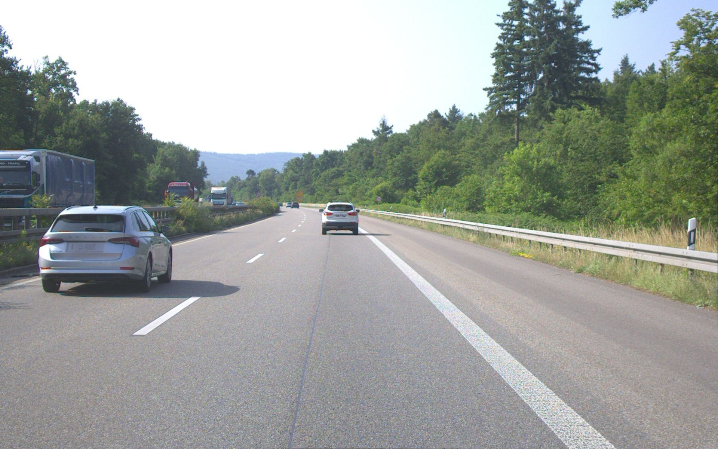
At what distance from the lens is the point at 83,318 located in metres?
16.9

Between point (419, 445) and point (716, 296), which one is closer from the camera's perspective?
point (419, 445)

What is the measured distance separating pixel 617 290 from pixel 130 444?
1661 cm

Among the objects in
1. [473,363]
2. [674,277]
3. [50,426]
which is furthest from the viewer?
[674,277]

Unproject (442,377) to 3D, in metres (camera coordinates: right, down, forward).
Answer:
(0.78, 1.42, 11.59)

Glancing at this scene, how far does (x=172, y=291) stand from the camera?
22174 mm

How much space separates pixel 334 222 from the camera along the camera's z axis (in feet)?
200

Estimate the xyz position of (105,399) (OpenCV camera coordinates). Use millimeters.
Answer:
(-1982, 1403, 10100)

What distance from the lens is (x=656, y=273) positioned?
23.0 metres

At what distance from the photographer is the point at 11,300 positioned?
1998 cm

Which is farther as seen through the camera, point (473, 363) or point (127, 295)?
point (127, 295)

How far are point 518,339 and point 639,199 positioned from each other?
4814cm

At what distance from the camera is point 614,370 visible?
1213 cm

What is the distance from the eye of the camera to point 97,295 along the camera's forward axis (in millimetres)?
21102

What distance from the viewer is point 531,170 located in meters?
72.3

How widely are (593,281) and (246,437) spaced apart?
1849 cm

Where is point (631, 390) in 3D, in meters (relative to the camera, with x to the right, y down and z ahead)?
(2.30, 1.42, 10.75)

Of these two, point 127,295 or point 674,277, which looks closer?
point 127,295

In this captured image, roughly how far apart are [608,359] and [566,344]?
139 cm

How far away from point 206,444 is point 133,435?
0.58m

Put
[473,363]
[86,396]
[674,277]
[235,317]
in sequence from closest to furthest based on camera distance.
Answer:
[86,396] < [473,363] < [235,317] < [674,277]

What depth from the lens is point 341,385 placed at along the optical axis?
429 inches

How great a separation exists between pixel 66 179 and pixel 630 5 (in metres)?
36.4
